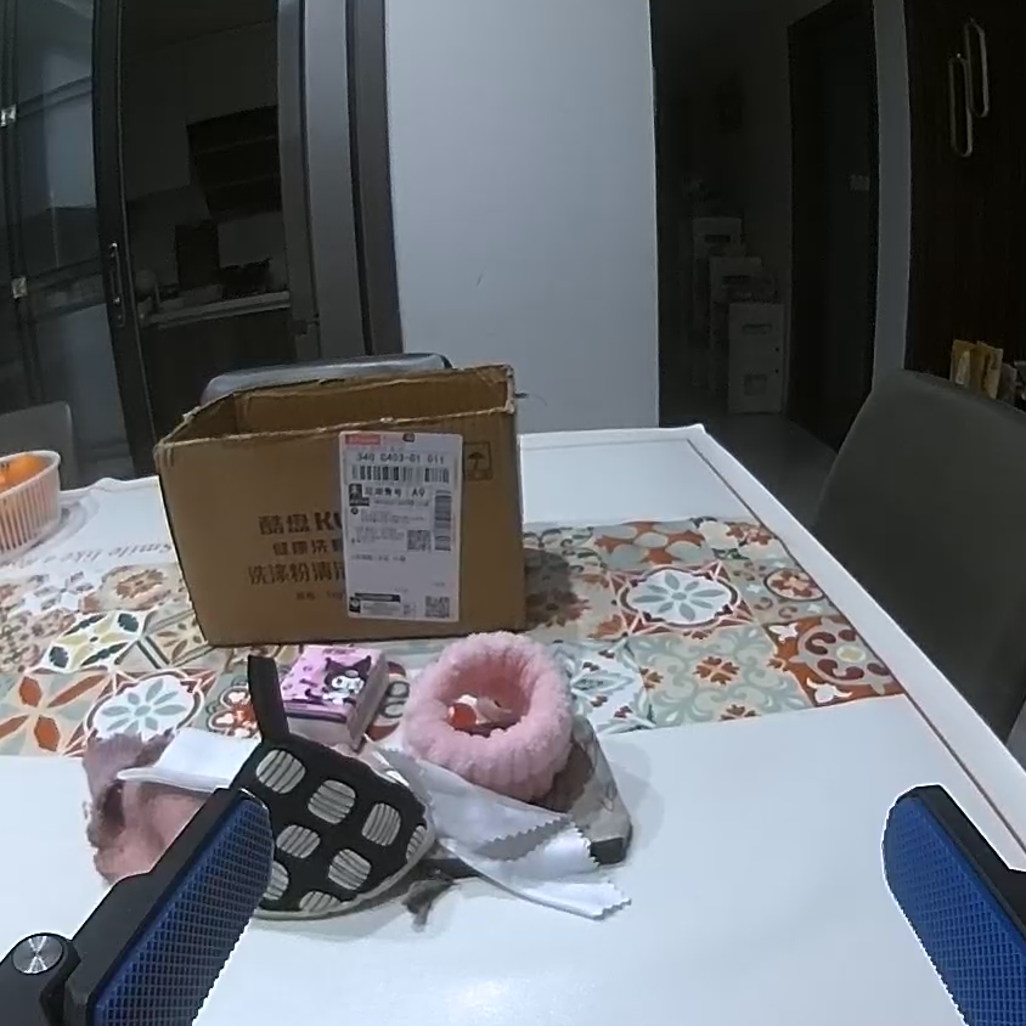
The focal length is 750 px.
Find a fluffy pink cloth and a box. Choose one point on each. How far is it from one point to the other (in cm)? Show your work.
Fluffy pink cloth: at (506, 671), depth ~ 32.5 cm
Box: at (344, 507), depth ~ 43.5 cm
Gap across the image ~ 13.6 cm
Depth gap = 43.5 - 32.5 = 11.0 cm
Distance = sqrt(gap across the image**2 + depth gap**2) = sqrt(13.6**2 + 11.0**2) = 17.5 cm
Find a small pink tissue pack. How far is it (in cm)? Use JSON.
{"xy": [331, 693], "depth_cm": 38.2}
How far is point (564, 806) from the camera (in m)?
0.325
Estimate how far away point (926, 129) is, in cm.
207.4
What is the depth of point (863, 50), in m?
2.281
